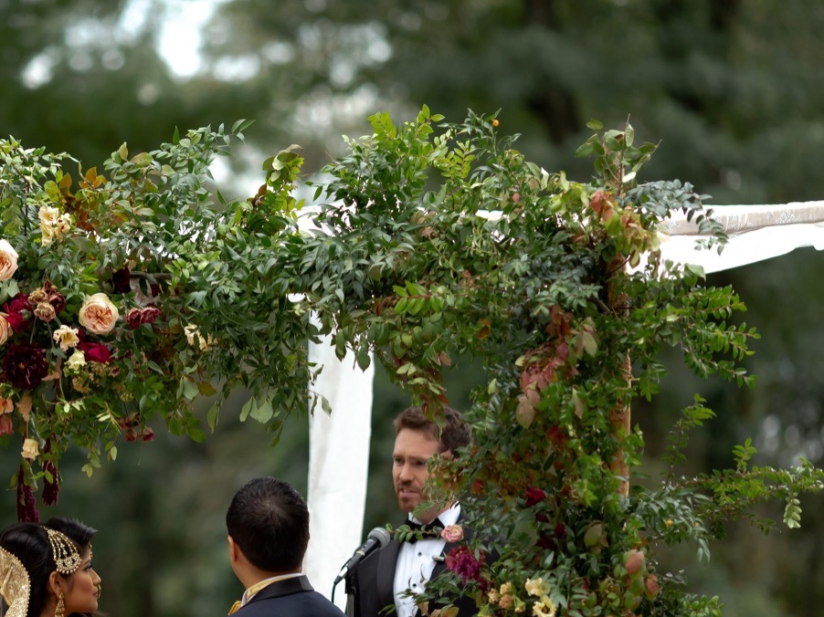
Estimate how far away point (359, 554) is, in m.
9.727
